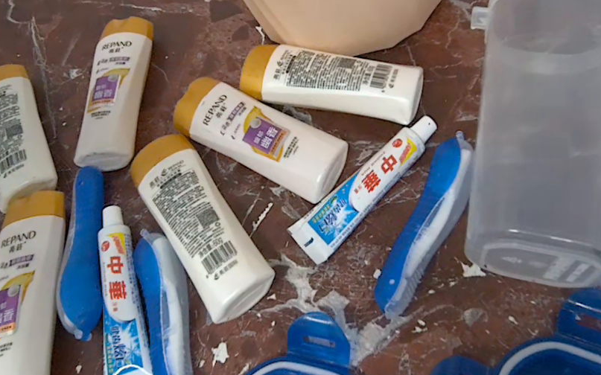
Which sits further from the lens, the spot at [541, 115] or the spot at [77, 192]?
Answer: the spot at [77, 192]
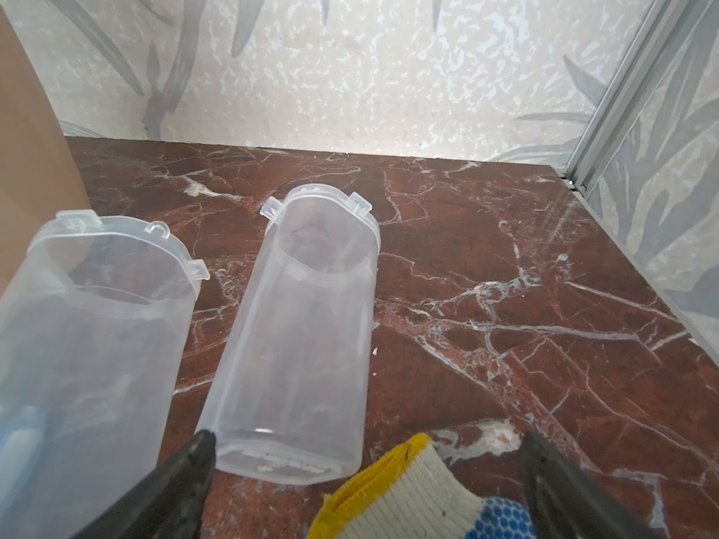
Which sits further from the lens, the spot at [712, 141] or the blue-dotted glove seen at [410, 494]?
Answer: the spot at [712, 141]
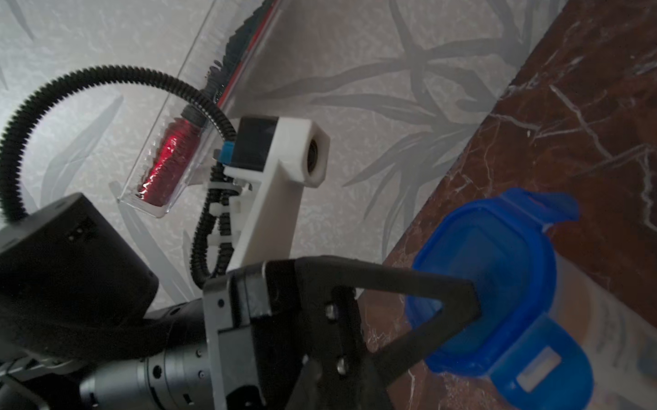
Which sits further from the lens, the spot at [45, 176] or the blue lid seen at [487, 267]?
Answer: the spot at [45, 176]
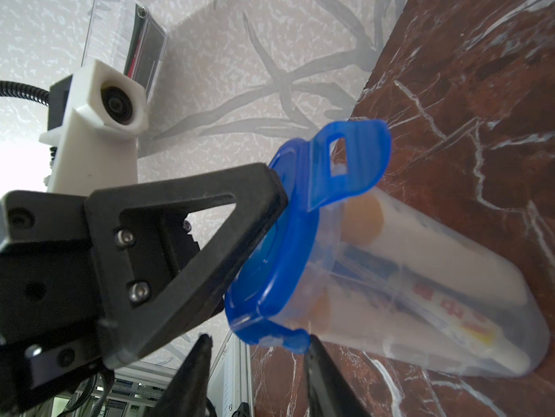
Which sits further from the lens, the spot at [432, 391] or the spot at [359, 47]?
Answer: the spot at [359, 47]
